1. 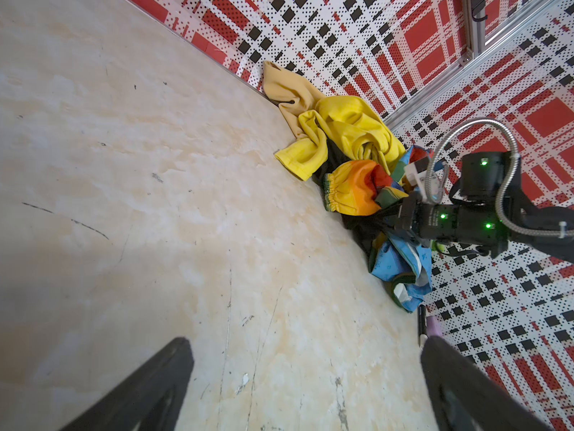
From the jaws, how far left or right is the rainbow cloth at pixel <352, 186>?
right: 9.6 centimeters
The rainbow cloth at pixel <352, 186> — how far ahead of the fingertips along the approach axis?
37.7 centimeters
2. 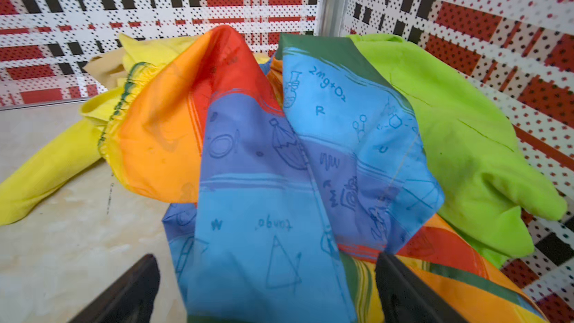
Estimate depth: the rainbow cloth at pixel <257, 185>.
10.6 centimeters
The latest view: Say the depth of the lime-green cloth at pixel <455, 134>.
17.3 centimeters
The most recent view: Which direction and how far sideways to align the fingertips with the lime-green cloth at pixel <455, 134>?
right: 14.0 centimeters
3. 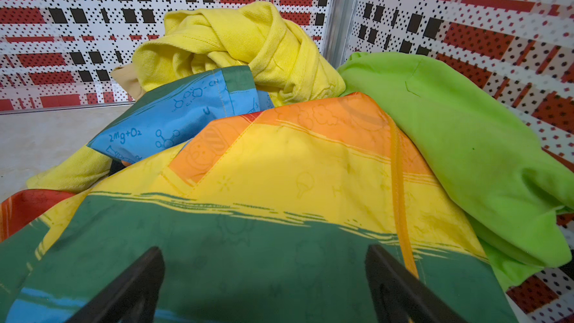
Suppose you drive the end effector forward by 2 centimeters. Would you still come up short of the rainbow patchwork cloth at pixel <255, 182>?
yes
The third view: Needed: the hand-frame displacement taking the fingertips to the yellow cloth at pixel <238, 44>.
left: 2.7 centimeters, up: 6.6 centimeters and forward: 18.5 centimeters
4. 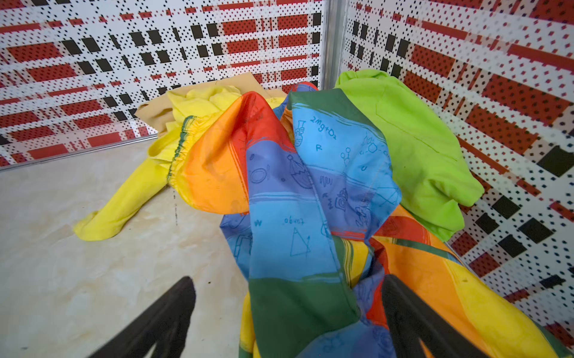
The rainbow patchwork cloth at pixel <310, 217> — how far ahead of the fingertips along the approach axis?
5.9 centimeters
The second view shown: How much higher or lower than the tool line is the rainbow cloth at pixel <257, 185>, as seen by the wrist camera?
up: 2.1 centimeters
